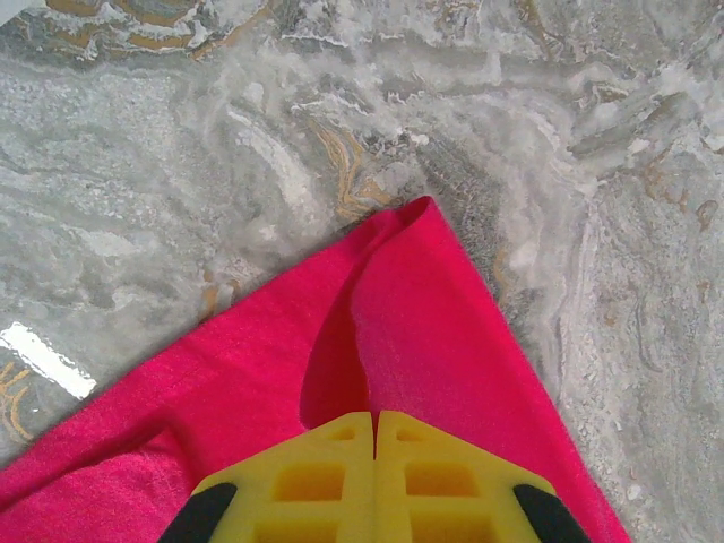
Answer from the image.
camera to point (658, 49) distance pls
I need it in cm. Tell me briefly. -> Seen from the camera, point (658, 49) lies at a depth of 19.5 cm.
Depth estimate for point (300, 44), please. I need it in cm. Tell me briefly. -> The depth of point (300, 44) is 15.4 cm.
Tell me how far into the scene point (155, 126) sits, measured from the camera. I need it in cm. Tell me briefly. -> In this image, the depth of point (155, 126) is roughly 14.7 cm.
